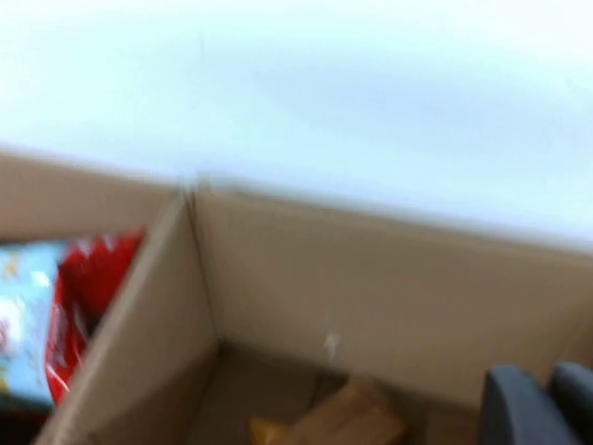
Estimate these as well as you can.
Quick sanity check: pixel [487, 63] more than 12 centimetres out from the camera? yes
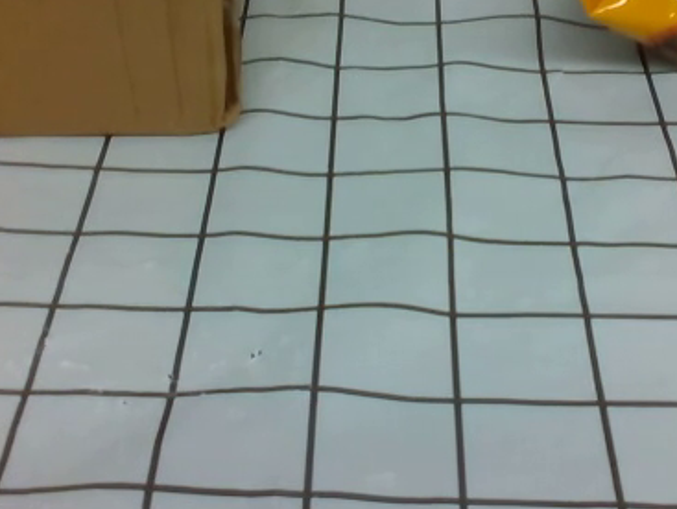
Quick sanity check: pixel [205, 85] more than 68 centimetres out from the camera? no
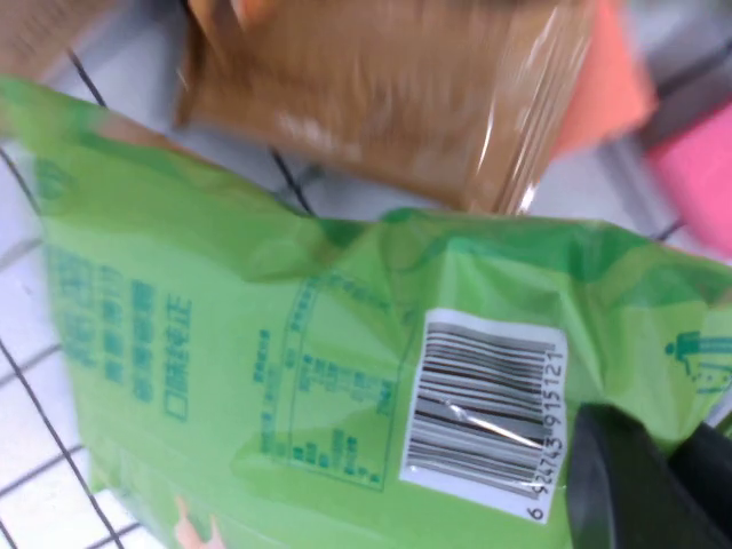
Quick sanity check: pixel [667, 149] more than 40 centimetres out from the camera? no
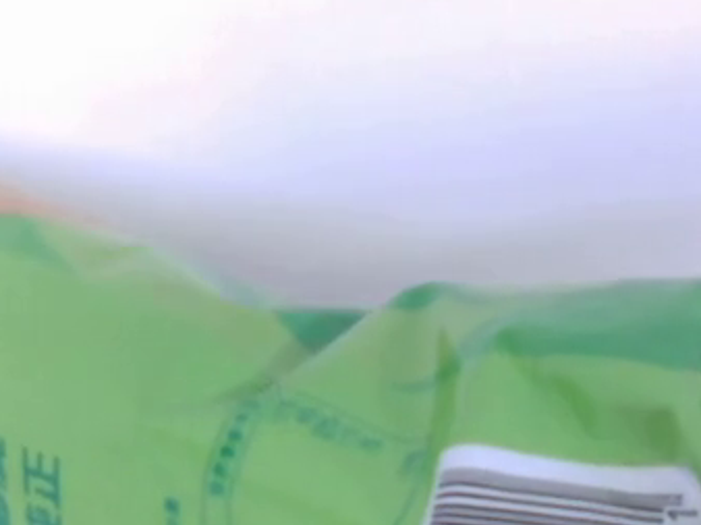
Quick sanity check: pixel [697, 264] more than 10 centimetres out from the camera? yes
